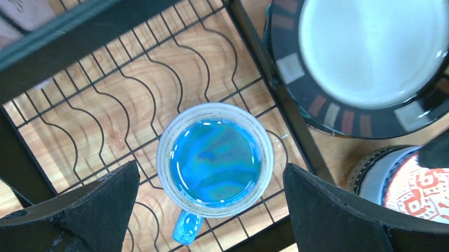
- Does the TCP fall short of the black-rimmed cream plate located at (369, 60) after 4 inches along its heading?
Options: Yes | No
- Yes
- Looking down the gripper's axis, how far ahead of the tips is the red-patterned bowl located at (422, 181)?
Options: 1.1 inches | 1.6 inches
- 1.6 inches
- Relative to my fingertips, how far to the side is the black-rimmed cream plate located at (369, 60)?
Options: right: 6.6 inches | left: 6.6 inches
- right: 6.6 inches
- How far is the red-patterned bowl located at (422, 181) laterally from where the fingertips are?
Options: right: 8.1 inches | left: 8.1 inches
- right: 8.1 inches
